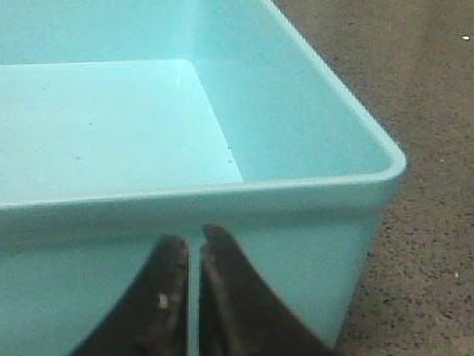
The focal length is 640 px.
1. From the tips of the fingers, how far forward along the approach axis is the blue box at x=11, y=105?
~12.2 inches
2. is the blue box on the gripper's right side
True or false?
false
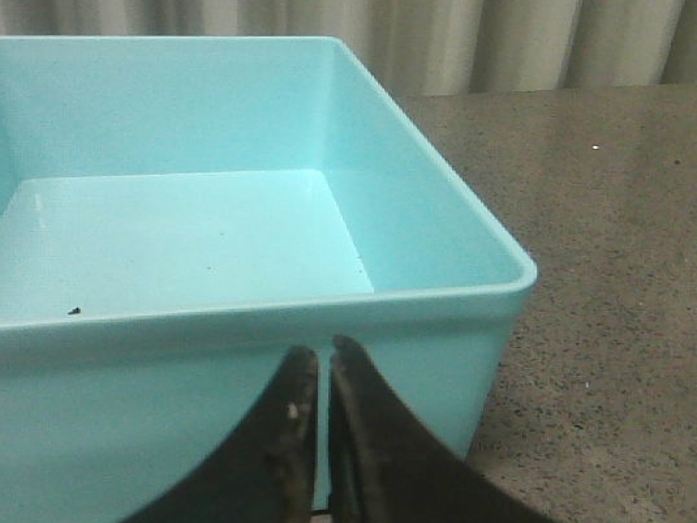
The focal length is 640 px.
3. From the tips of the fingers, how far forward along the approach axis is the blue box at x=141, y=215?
~12.1 inches
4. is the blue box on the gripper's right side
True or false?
false
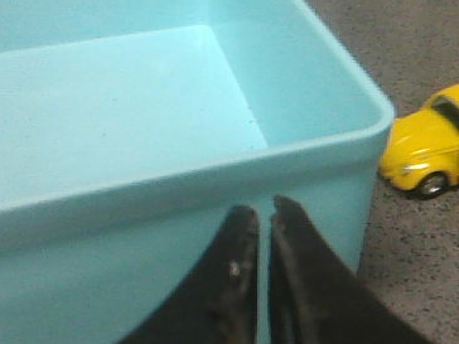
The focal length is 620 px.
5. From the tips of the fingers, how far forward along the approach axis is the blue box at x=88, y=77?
~12.4 inches
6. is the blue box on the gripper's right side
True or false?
false
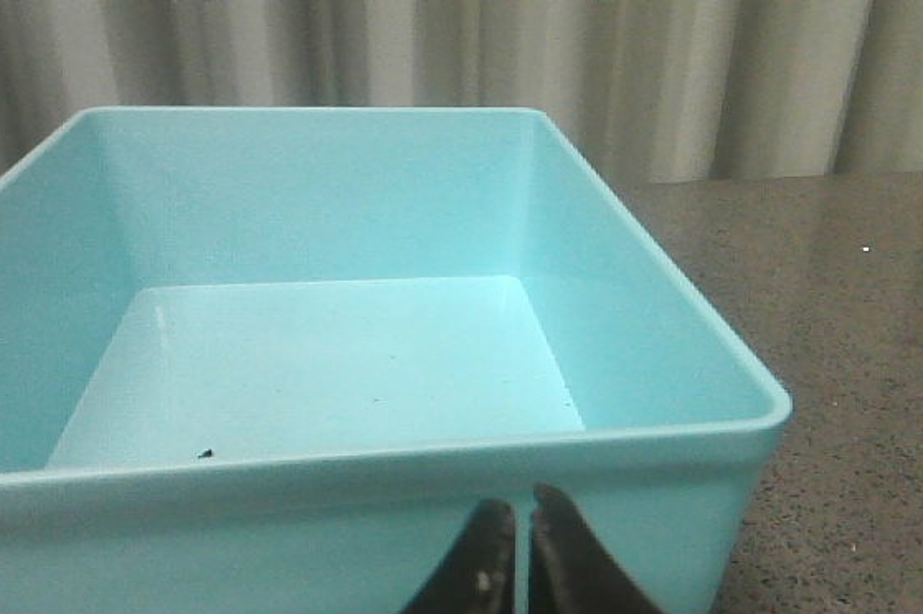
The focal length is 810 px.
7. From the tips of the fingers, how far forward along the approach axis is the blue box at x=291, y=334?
~12.1 inches
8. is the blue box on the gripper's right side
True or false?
false
